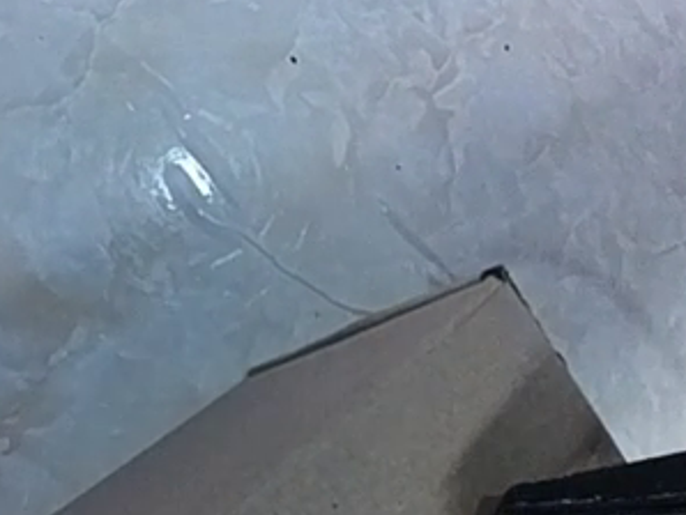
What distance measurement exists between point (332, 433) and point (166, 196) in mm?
127

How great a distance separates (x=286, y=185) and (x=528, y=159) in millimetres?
113

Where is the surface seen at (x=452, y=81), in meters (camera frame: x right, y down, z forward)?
(0.042, -0.067, 0.303)

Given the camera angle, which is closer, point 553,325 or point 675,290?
point 553,325

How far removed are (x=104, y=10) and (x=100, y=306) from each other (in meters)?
0.093

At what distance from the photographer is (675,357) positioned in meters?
0.330

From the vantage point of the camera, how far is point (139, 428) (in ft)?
0.652

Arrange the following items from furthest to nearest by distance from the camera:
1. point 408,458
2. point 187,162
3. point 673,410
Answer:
point 673,410 > point 187,162 > point 408,458

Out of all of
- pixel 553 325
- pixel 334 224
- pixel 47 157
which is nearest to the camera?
pixel 47 157

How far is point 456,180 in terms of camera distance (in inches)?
11.30

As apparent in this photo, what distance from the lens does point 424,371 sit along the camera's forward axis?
125 mm

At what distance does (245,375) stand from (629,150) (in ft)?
0.736

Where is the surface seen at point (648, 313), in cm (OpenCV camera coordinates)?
(12.9, 2.2, 32.7)

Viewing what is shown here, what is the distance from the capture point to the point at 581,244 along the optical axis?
315 mm

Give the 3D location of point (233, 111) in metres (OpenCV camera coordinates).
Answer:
(-0.033, -0.045, 0.244)

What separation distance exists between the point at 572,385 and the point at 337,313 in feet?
0.364

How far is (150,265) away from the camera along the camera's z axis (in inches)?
8.42

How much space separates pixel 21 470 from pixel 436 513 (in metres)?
0.111

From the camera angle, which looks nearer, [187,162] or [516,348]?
[516,348]

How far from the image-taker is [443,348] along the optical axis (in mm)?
129

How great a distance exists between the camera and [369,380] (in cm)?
12.5

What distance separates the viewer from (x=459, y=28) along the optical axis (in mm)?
316

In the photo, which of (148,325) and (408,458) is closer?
(408,458)
